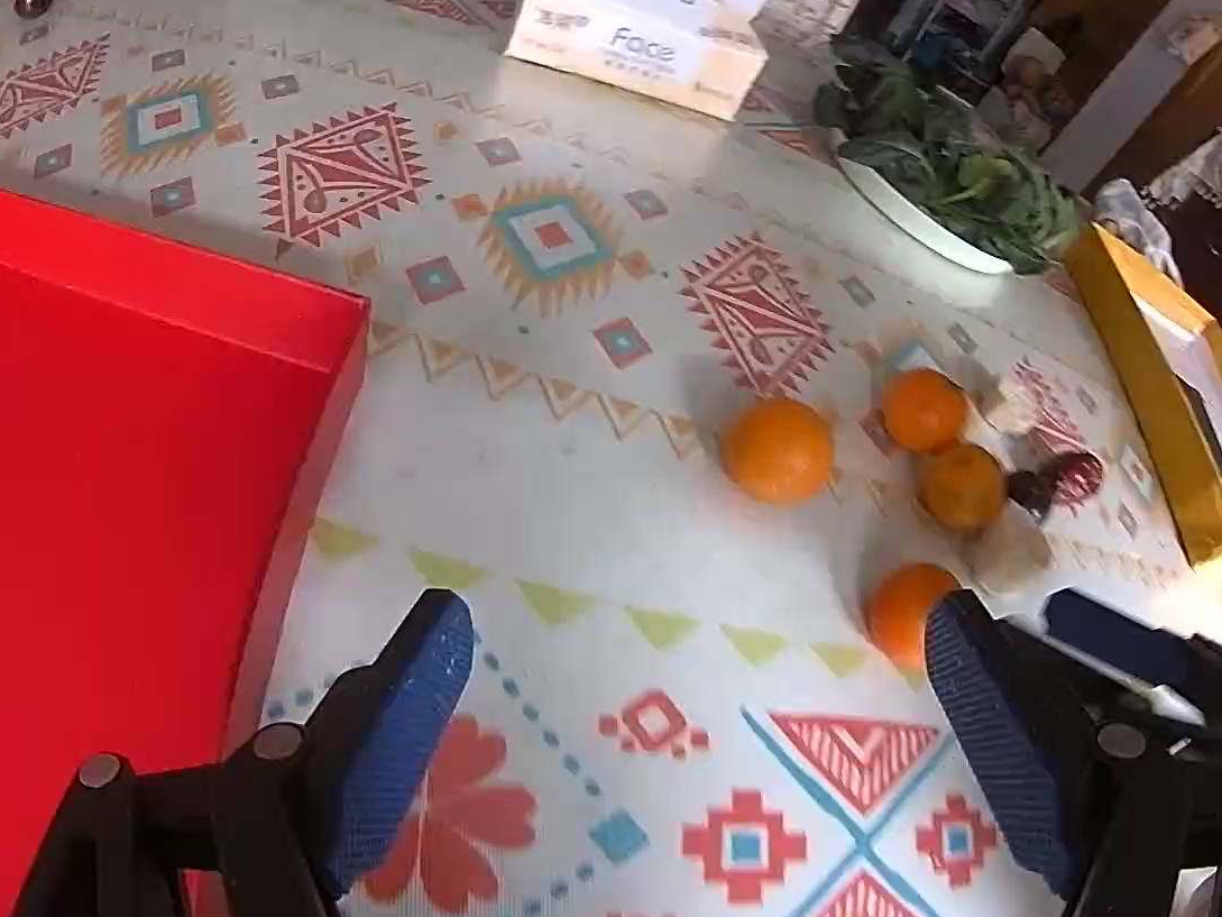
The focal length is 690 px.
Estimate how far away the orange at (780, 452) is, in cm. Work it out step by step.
Real span ≈ 3.4 cm
Edge pixels: (742, 414), (819, 490)
Span in the image = √((819 - 742)² + (490 - 414)²) = 108 px
Depth = focal length · real span / span in the image = 690 · 3.4 / 108 = 21.7 cm
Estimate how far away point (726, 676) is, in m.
0.188
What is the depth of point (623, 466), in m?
0.216
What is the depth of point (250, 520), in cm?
15.0
